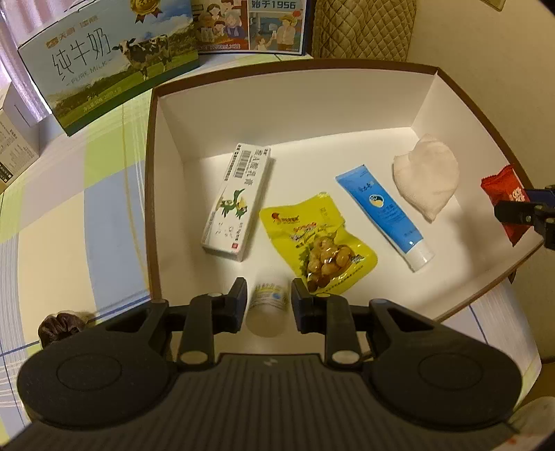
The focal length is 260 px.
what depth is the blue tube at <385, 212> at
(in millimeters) approx. 265 mm
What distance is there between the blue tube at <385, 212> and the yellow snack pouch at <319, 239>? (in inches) approx. 3 in
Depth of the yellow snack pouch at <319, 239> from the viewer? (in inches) approx. 10 in
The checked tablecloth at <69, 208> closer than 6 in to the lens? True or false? false
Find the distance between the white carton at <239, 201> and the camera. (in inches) approx. 10 in
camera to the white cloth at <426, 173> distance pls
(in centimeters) approx. 26 cm
